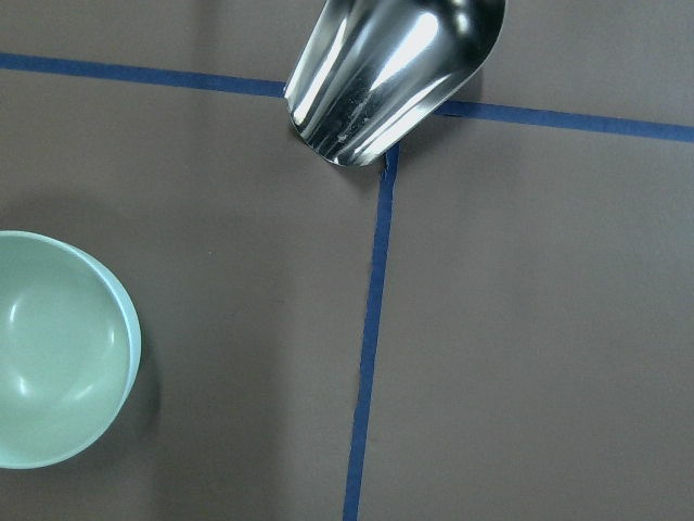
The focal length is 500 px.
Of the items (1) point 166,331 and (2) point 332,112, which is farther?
(1) point 166,331

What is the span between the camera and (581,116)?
1.069 ft

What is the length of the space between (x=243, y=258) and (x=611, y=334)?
0.251 metres

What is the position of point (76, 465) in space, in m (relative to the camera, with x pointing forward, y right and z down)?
(0.346, -0.188, 0.143)

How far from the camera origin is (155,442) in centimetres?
34.3

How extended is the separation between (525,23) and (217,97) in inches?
8.06

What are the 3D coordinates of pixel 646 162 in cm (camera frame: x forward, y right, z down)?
(32.8, 19.5, -6.3)

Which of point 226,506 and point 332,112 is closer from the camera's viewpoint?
point 332,112

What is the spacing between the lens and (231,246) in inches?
13.14

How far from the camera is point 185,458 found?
1.126ft

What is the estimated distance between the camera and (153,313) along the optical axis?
33.8 centimetres

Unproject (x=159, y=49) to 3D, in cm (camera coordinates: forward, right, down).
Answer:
(32.6, -12.3, -13.6)

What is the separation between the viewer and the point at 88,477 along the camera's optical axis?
13.61 inches

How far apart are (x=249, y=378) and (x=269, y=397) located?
1.9 cm

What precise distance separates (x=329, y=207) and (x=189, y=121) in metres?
0.108

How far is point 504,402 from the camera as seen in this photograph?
33.8 centimetres

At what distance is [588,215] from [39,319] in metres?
0.371

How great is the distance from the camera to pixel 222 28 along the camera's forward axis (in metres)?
0.325

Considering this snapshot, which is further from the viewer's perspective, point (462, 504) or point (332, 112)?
point (462, 504)

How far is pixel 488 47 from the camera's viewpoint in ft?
0.943

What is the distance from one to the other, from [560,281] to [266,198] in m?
0.203
